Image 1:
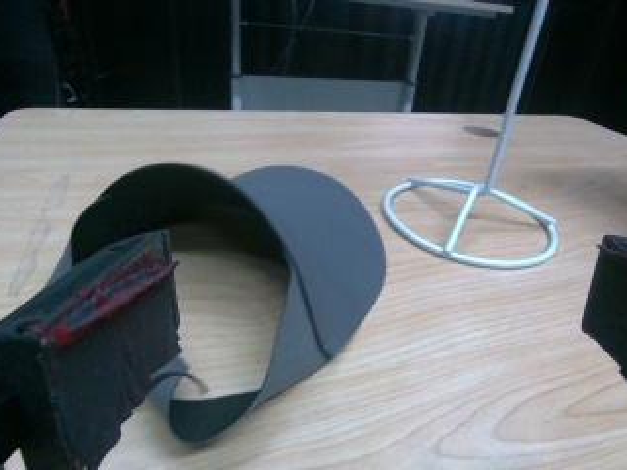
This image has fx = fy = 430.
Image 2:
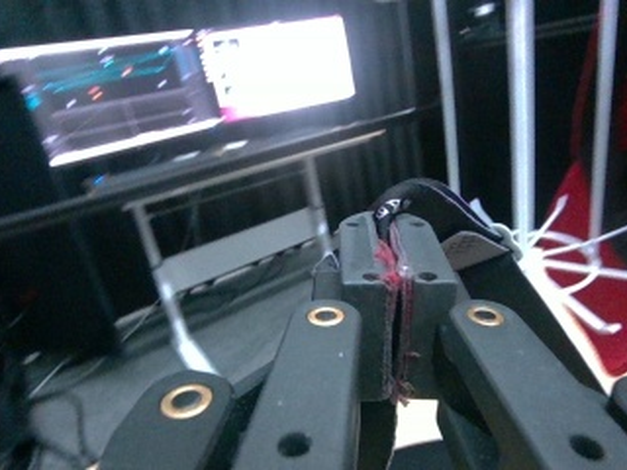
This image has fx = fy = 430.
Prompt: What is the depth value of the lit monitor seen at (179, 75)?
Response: Estimated at 157.7 cm.

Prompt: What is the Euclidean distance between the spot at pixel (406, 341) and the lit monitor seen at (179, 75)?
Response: approx 168.8 cm

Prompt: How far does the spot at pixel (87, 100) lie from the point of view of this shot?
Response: The camera is 143.5 cm from the spot at pixel (87, 100).

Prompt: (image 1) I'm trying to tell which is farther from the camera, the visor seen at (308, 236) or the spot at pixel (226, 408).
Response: The visor seen at (308, 236) is the more distant one.

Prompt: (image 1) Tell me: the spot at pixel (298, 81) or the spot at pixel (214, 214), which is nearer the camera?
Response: Should be the spot at pixel (214, 214).

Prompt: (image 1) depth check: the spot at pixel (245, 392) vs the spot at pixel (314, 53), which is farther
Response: The more distant is the spot at pixel (314, 53).

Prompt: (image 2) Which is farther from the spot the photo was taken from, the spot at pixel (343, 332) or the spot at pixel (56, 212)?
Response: The farther one is the spot at pixel (56, 212).

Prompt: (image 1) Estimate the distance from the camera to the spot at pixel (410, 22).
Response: Estimated at 202.3 cm.

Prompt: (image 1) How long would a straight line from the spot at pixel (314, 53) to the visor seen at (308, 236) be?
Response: It's about 197.0 cm.

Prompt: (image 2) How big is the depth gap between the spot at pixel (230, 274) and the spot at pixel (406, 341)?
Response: The gap is 233.6 cm.

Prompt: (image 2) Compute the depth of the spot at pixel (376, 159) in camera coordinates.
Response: I'd estimate 272.2 cm.

